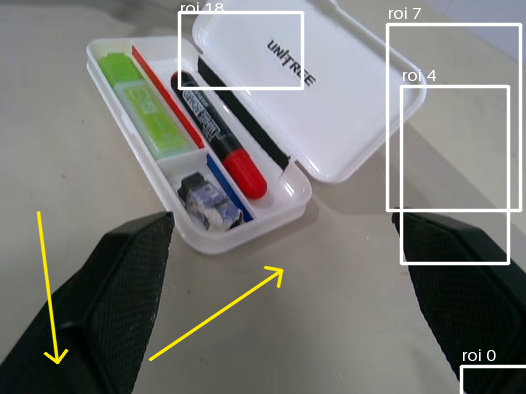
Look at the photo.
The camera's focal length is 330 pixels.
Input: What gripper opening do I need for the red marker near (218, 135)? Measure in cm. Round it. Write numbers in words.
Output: two centimetres
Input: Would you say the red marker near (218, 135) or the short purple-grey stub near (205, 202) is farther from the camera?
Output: the red marker
